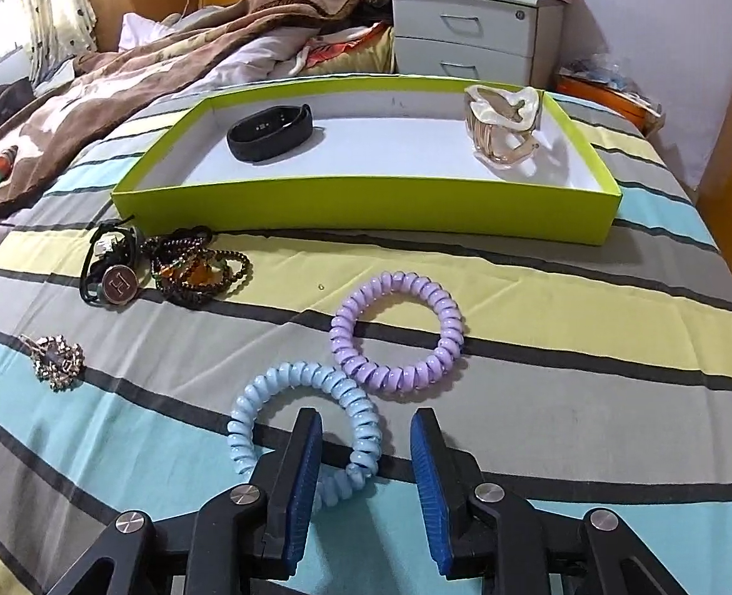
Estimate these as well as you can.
The distance from the camera to the rhinestone clip seen at <57, 361> is 14 centimeters.
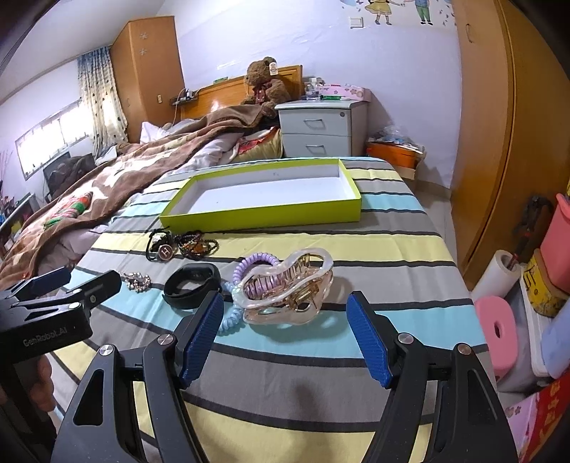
The distance from the camera to the surface at <124, 103> is 168 centimeters.
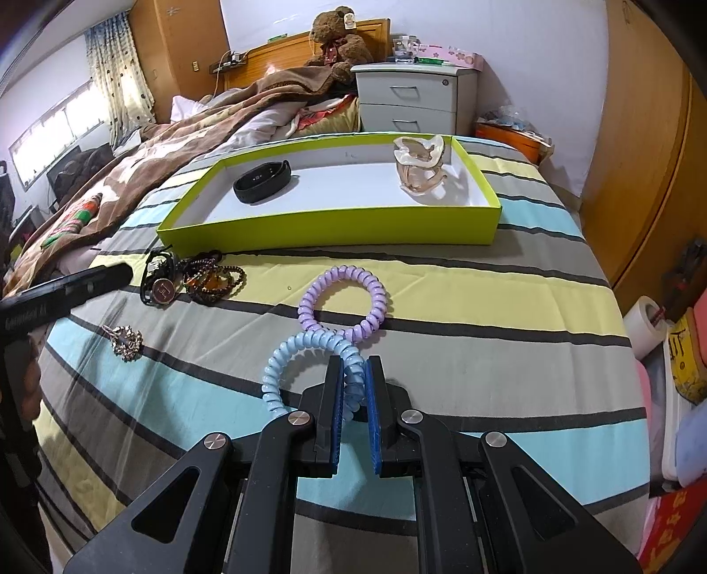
The distance from the camera to the lime-green tray seen at <327, 230> is 18 centimeters.
